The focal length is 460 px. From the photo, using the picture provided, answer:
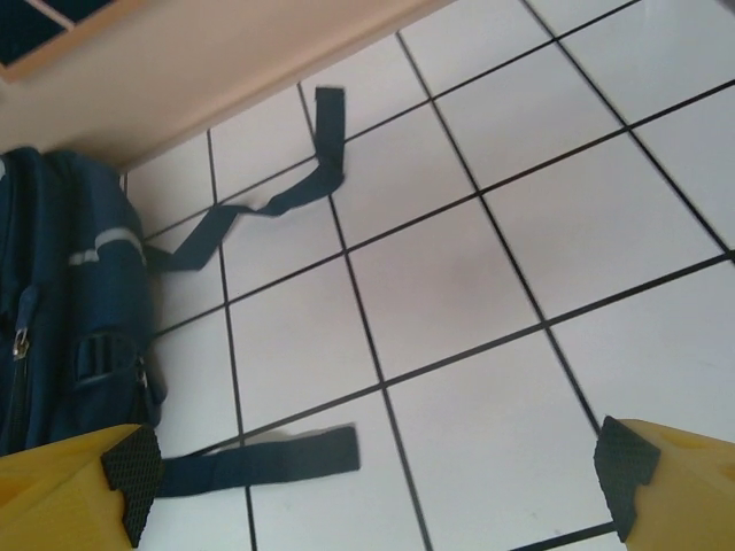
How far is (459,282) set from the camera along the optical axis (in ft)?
0.928

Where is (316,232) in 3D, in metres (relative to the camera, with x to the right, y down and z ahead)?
(-0.038, -0.036, 0.339)

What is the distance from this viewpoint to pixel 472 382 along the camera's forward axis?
0.255 m

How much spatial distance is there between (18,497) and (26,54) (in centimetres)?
45.4

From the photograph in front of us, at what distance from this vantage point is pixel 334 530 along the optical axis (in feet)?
0.812

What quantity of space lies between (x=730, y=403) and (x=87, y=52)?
51.7 centimetres

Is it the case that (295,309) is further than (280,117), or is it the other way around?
(280,117)

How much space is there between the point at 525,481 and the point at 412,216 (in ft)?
0.581

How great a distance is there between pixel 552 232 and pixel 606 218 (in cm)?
3.1

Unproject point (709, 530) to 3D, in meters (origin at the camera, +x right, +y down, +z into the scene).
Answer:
(0.049, 0.036, 0.064)

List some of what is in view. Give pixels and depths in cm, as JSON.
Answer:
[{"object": "loose straps", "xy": [330, 132], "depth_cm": 37.4}]

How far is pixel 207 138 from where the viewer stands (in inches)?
17.10

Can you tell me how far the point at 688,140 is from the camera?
0.883 ft

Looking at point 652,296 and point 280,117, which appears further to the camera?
point 280,117

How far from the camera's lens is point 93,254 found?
0.323 metres

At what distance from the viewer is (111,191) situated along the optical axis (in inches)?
14.09

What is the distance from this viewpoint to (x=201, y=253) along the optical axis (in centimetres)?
36.5

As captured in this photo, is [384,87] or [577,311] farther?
[384,87]
